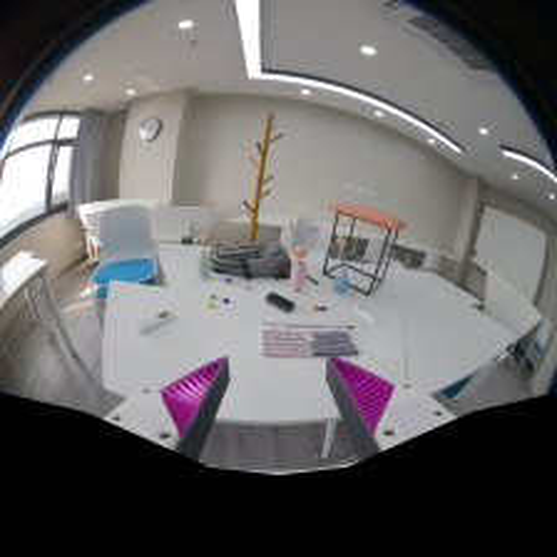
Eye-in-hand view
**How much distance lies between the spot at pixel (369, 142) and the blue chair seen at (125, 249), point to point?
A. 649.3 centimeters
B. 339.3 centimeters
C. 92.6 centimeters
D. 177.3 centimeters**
B

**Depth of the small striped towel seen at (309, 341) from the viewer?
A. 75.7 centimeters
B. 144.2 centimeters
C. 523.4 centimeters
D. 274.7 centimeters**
A

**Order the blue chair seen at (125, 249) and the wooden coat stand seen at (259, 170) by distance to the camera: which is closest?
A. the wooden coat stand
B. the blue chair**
B

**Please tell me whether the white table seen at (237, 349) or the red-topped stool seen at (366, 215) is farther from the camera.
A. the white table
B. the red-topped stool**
B

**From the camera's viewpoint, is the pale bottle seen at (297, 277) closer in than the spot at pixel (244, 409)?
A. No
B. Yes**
A

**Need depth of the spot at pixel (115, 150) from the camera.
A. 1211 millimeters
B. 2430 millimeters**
B

